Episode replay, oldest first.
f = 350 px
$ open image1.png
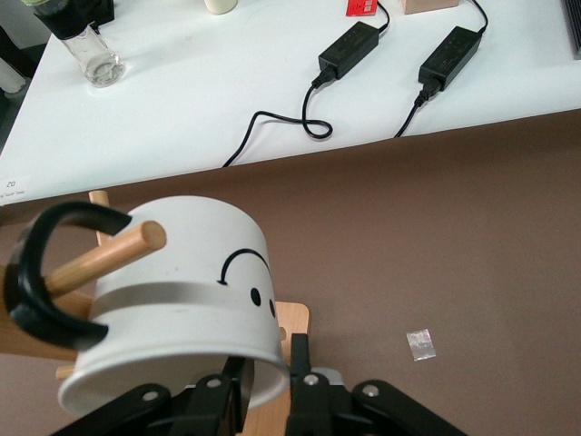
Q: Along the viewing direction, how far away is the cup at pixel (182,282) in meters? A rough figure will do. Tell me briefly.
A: Roughly 0.14 m.
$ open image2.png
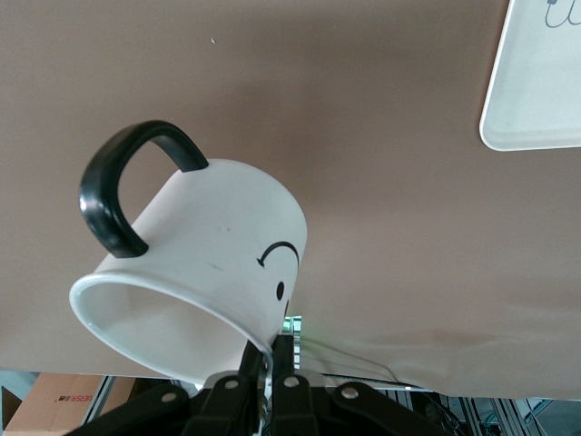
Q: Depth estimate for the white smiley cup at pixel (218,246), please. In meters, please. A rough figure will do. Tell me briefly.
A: It's about 0.14 m away.
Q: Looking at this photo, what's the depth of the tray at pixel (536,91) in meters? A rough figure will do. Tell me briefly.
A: Around 0.36 m.
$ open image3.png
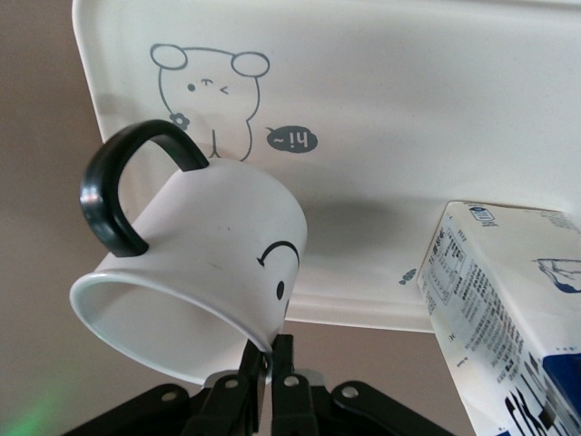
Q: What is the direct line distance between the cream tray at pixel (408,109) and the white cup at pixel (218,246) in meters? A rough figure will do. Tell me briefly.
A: My estimate is 0.12 m.
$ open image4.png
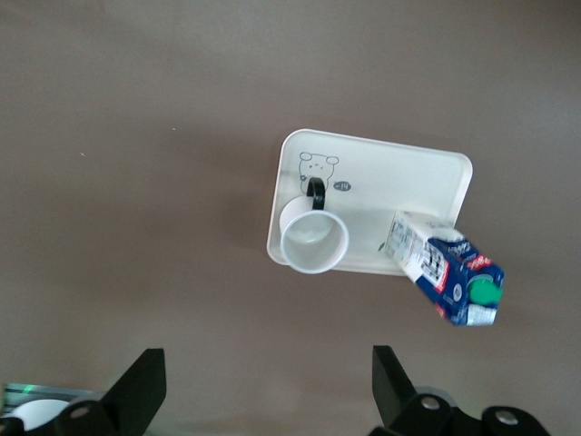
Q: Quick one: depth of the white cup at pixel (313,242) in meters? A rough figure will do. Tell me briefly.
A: That's 0.58 m.
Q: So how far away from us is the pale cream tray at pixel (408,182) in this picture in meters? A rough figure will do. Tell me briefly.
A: About 0.56 m from the camera.
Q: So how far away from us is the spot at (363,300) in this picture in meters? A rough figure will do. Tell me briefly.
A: Roughly 0.64 m.
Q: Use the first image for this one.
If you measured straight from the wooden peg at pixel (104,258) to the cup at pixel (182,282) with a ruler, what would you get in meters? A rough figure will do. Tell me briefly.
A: About 0.03 m, straight-line.
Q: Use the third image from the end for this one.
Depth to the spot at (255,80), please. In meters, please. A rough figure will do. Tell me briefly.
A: Its depth is about 0.37 m.
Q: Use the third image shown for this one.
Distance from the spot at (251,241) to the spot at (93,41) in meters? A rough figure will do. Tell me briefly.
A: Roughly 0.13 m in a straight line.
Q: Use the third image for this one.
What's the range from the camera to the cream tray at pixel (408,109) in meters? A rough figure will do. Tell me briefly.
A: Roughly 0.19 m from the viewpoint.
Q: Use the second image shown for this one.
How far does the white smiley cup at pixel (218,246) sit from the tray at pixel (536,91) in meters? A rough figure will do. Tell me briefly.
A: Straight line: 0.39 m.
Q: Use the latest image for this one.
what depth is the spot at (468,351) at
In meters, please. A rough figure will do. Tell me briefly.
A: 0.71 m, roughly.
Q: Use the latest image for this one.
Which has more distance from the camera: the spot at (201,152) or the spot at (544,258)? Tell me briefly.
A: The spot at (544,258) sits farther back.
